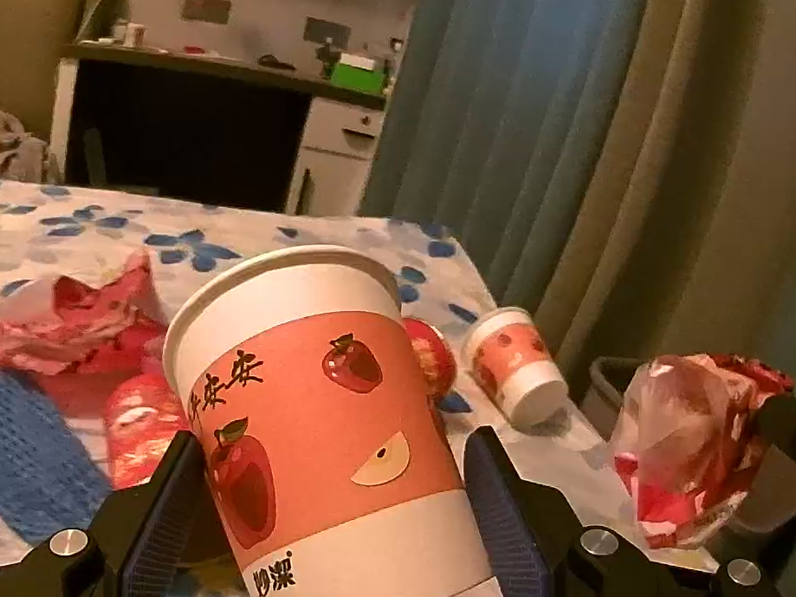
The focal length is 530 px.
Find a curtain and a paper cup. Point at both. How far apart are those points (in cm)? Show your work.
Curtain: at (602, 61), depth ~ 59.1 cm
Paper cup: at (333, 444), depth ~ 9.6 cm
Offset across the image ~ 51.4 cm
Depth offset = 59.1 - 9.6 = 49.5 cm
Distance = sqrt(offset across the image**2 + depth offset**2) = sqrt(51.4**2 + 49.5**2) = 71.4 cm
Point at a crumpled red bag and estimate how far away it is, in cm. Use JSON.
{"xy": [65, 325], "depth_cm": 28.9}
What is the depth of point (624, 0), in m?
0.544
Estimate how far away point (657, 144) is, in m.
0.497
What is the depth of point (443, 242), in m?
0.707
